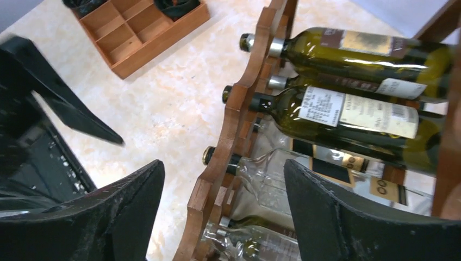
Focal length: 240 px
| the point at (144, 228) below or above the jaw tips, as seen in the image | below |
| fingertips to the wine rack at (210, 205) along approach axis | 0.8 centimetres |
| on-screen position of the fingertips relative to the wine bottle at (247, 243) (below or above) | above |
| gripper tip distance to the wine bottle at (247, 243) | 18.1 centimetres |
